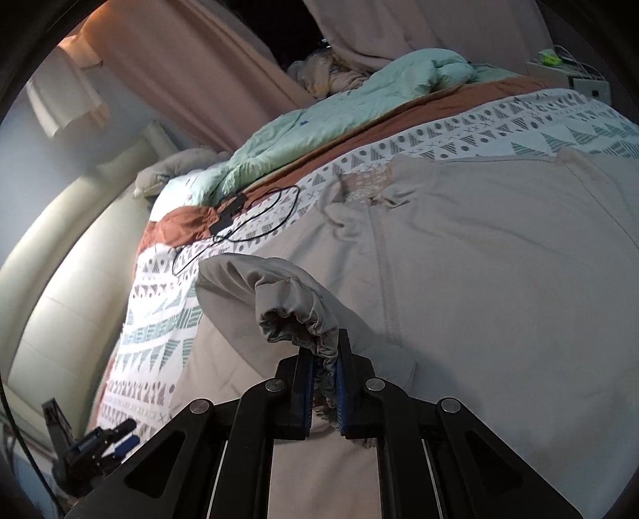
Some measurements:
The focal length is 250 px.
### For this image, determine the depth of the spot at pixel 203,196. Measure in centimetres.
80.7 cm

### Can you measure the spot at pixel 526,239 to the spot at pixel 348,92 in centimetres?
105.2 cm

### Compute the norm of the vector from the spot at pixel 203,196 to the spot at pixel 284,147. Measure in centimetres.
34.7 cm

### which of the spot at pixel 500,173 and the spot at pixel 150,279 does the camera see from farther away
The spot at pixel 150,279

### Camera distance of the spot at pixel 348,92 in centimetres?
87.9 cm

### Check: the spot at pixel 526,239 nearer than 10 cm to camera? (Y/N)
N

